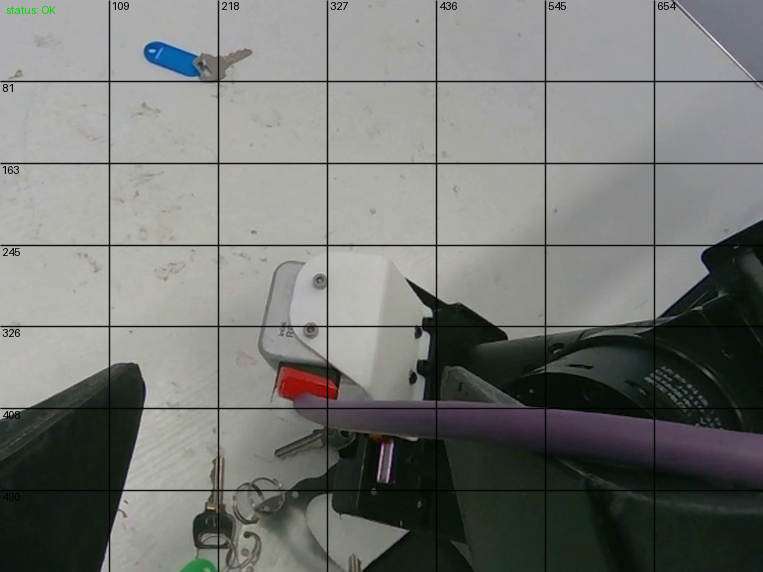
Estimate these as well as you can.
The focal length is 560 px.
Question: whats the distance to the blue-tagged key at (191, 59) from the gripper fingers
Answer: 37.9 cm.

